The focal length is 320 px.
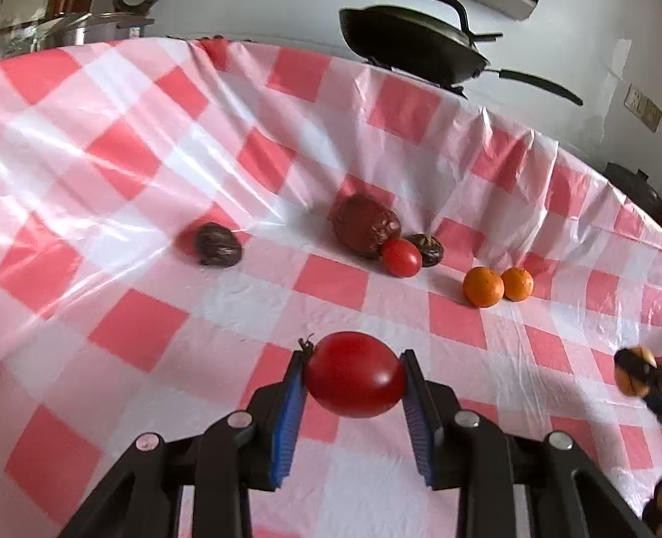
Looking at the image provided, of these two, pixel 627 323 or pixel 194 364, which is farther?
pixel 627 323

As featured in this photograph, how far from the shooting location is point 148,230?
0.22 metres

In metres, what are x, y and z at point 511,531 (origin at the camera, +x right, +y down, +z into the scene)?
(0.031, 0.047, 0.035)

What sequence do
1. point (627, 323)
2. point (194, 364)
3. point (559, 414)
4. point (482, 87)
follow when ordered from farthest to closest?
point (482, 87) → point (627, 323) → point (559, 414) → point (194, 364)

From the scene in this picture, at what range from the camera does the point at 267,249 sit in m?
0.28

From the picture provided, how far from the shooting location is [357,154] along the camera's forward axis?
0.30m

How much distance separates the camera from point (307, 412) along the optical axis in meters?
0.16

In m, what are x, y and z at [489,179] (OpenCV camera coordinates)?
(0.156, -0.090, 0.278)

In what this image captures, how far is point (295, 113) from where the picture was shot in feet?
0.95

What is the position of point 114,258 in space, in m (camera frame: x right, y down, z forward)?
(-0.162, -0.010, 0.196)

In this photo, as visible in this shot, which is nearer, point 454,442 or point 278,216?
point 454,442

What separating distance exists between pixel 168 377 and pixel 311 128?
9.99 inches

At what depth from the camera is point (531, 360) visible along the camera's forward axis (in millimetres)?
236

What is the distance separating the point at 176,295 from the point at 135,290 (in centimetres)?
3.3

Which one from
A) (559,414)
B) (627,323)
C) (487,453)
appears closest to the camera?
(487,453)

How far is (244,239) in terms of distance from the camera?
0.28m

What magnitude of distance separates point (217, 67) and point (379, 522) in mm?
396

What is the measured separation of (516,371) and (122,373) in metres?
0.28

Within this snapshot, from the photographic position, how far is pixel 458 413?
73 millimetres

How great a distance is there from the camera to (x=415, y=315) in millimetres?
250

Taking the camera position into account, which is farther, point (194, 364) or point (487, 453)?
point (194, 364)

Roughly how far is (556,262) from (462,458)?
1.131 ft

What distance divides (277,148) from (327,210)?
84mm
